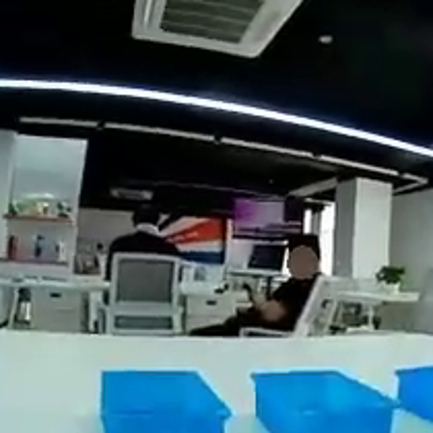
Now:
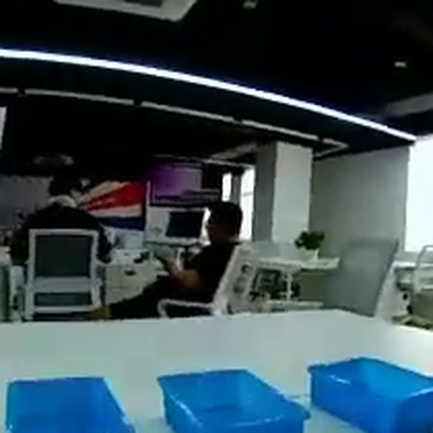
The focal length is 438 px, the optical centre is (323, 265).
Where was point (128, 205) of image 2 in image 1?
[209, 240]
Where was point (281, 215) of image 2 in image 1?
[361, 251]
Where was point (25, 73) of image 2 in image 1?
[105, 107]
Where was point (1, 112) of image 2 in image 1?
[81, 144]
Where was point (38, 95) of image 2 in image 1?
[118, 129]
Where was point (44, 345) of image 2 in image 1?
[130, 351]
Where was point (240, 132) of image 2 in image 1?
[319, 169]
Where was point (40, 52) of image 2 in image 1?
[119, 87]
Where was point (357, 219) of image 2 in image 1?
out of view
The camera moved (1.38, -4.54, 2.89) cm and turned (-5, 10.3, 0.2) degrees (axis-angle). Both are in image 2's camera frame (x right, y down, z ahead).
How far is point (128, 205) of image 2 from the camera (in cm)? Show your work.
Match in image 1: (209, 240)
Lens distortion: too large to triangulate
Depth: about 504.7 cm
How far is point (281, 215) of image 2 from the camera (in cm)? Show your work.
Match in image 1: (361, 251)
Lens distortion: small
Corrected for the turn = (361, 251) rotated by (5, -10.3, -0.2) degrees = (282, 212)
Parallax in y = 212 - 215 = -3 px, too small to triangulate
Depth: about 513.5 cm
